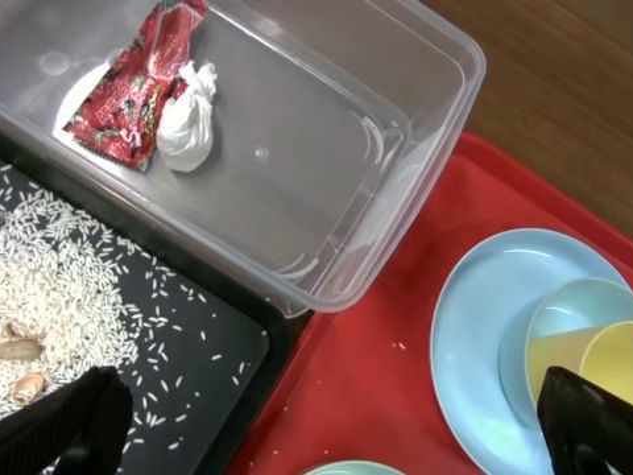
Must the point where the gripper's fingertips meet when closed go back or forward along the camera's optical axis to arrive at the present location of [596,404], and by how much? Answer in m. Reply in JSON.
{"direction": "back", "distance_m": 0.023}

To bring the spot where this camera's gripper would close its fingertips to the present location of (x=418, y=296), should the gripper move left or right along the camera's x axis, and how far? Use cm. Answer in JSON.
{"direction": "right", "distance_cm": 7.1}

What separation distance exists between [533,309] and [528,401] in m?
0.063

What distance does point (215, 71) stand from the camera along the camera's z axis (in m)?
0.328

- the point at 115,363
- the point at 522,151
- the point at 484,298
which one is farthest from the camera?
the point at 522,151

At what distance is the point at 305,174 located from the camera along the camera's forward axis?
1.044 feet

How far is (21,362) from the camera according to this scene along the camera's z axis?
255mm

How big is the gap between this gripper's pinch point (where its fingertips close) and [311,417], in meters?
0.199

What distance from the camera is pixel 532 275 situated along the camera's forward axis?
1.064 feet

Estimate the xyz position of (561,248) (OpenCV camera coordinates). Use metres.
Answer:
(0.192, 0.009, 0.325)

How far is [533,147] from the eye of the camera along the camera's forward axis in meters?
0.365

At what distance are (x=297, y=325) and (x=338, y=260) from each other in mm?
52

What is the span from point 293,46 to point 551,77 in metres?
0.245

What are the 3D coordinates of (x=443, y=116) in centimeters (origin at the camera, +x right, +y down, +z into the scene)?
(7.6, -7.2, 25.2)

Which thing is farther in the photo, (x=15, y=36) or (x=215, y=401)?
(x=15, y=36)

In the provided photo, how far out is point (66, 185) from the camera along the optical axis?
0.279 metres

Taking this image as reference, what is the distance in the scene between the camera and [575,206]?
1.104ft

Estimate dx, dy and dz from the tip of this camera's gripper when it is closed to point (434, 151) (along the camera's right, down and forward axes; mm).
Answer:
(61, -81, 137)

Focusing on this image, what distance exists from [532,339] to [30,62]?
396mm

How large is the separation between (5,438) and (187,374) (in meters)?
0.216

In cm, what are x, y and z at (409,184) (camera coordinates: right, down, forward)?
(5.2, -3.0, 23.5)

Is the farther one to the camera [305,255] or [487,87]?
[487,87]

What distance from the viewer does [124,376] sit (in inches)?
10.41

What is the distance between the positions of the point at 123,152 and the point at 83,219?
5.1 cm

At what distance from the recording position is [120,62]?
297 millimetres

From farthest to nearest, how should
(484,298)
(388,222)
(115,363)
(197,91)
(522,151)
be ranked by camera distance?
(522,151) > (484,298) > (197,91) > (115,363) > (388,222)

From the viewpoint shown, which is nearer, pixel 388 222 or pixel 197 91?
pixel 388 222
